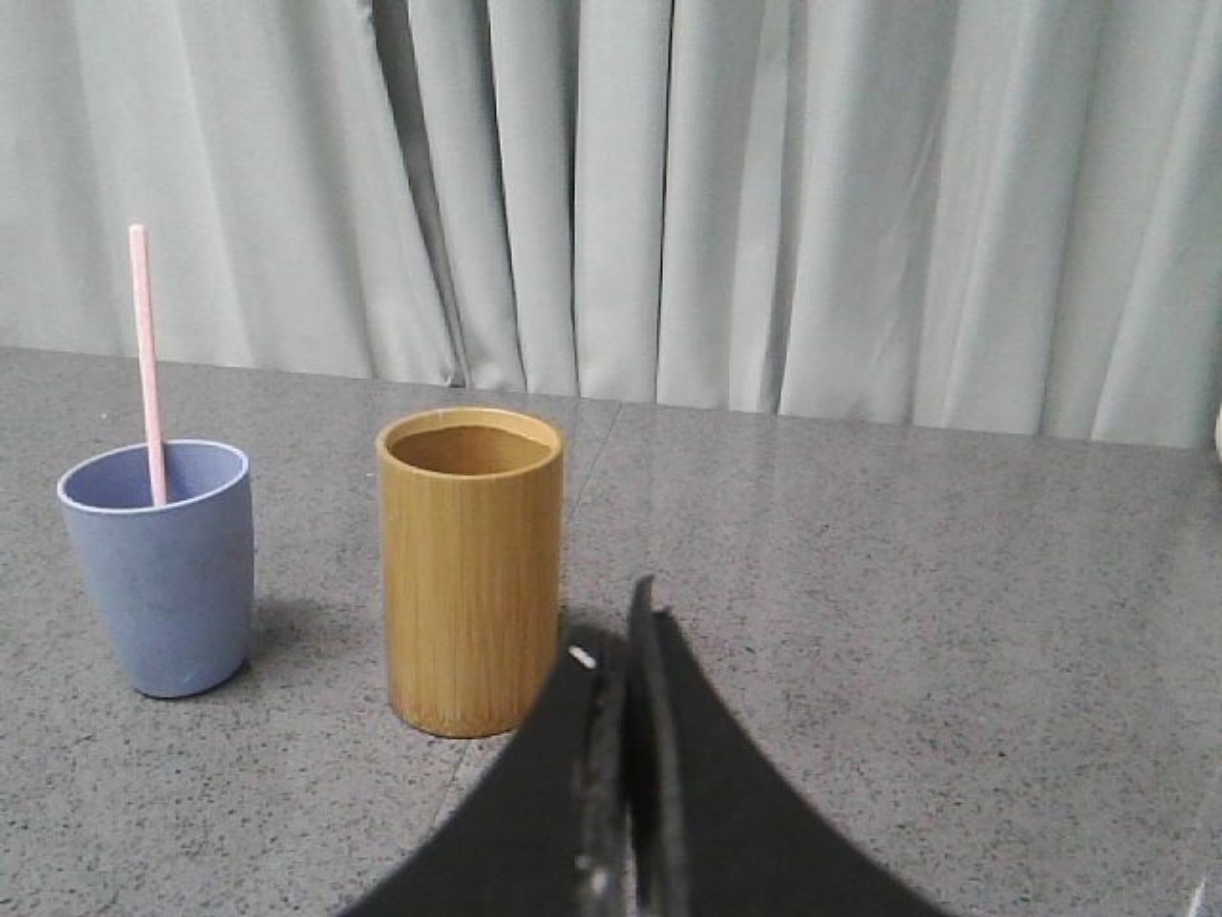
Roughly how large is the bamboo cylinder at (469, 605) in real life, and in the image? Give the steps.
Actual span ≈ 15.1 cm
Endpoints: (469, 407), (469, 736)
Apparent span = 736 - 407 = 329 px
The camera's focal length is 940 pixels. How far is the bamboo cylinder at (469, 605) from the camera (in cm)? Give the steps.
Distance = focal length × actual span / apparent span = 940 × 15.1 / 329 = 43.1 cm
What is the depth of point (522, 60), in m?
0.747
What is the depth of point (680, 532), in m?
0.620
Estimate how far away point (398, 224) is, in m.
0.800
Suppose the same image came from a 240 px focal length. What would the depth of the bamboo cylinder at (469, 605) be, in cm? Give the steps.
Distance = focal length × actual span / apparent span = 240 × 15.1 / 329 = 11.0 cm
